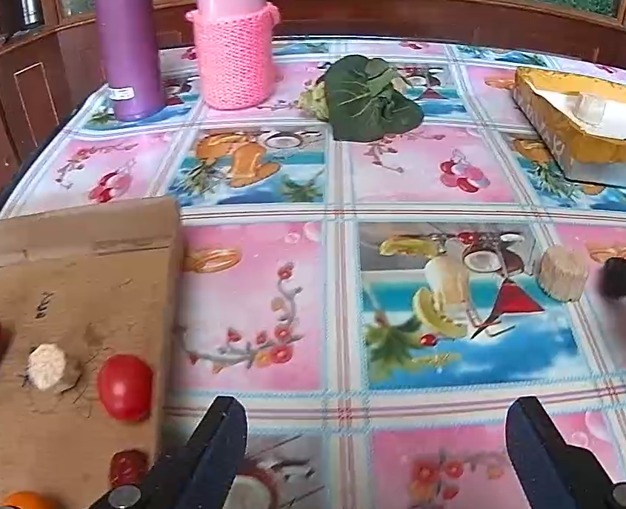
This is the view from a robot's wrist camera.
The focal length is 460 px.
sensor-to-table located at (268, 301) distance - 26 centimeters
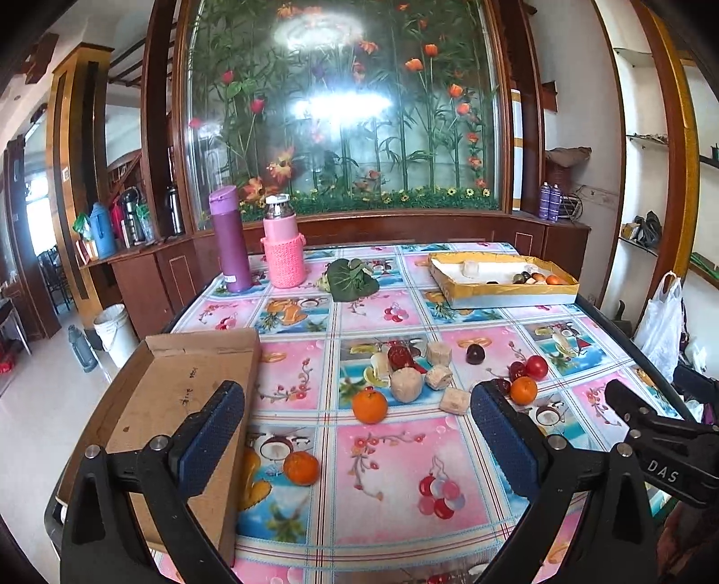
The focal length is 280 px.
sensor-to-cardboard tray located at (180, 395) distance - 28 centimeters
